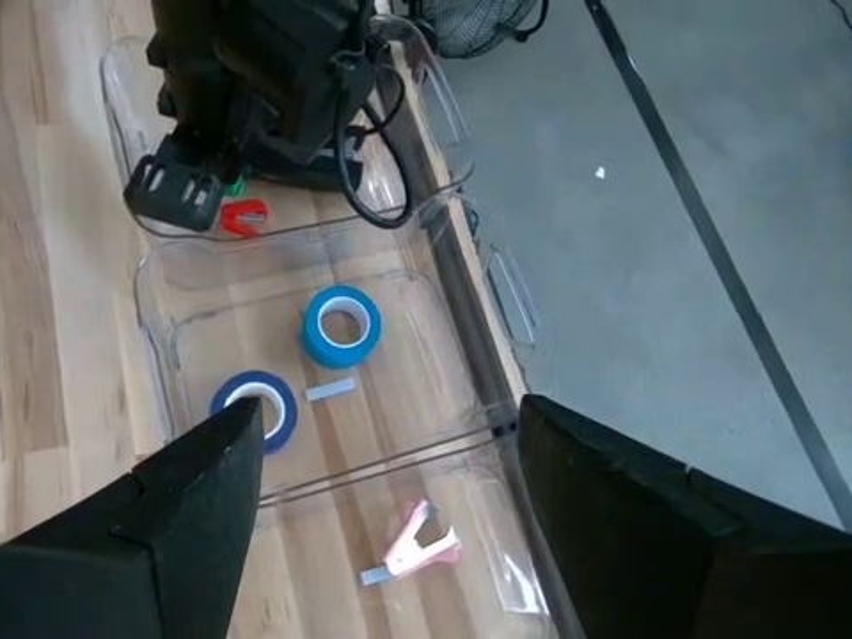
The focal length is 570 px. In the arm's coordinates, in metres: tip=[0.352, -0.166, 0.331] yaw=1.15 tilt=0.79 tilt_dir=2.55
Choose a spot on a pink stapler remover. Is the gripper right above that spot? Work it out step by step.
Pink stapler remover: at (410, 556)
Spot straight below the gripper: (281, 533)
Offset right in the image ~ 0.094 m
Offset up in the image ~ -0.015 m
Image right, in the arm's axes = (cos(yaw), sin(yaw)) = (cos(1.15), sin(1.15)) = (0.408, 0.913)
Image up, in the arm's axes = (-sin(yaw), cos(yaw)) = (-0.913, 0.408)
Move = offset right * image right + offset up * image up = 0.094 * (0.408, 0.913) + (-0.015) * (-0.913, 0.408) = (0.052, 0.080) m
New position = tip + move = (0.352, -0.166) + (0.052, 0.080) = (0.404, -0.086) m
Distance to move = sqrt(0.052**2 + 0.080**2) = 0.095 m
Lined up (within 0.02 m)? 0.095 >= 0.02, so no
